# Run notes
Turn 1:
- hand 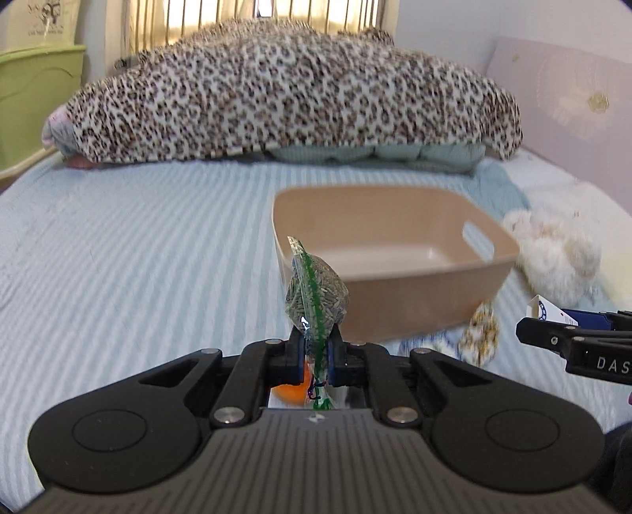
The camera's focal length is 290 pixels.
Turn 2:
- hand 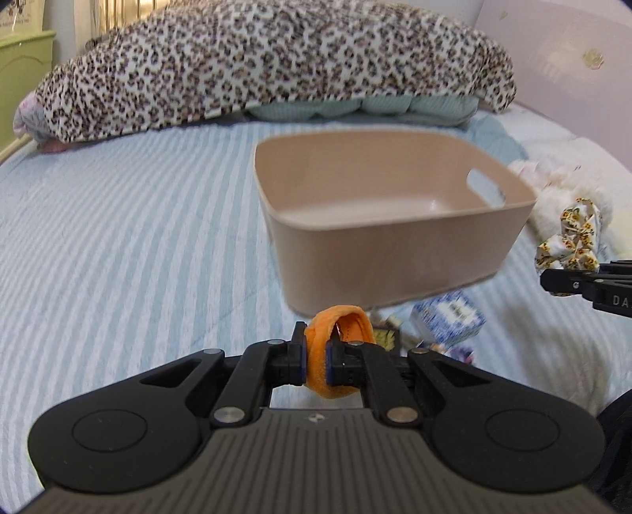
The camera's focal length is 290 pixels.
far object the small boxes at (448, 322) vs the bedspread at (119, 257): bedspread
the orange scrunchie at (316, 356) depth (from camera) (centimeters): 11.7
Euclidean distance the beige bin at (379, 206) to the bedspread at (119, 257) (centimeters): 36.4
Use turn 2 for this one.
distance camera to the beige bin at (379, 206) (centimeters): 42.2
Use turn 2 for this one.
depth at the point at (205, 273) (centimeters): 30.3
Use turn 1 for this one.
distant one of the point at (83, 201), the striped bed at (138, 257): point at (83, 201)
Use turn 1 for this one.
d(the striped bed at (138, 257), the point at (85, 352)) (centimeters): 18.1
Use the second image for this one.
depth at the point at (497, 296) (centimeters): 30.5
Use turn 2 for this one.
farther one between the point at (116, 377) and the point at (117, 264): point at (117, 264)
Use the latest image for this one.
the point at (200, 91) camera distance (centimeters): 57.7
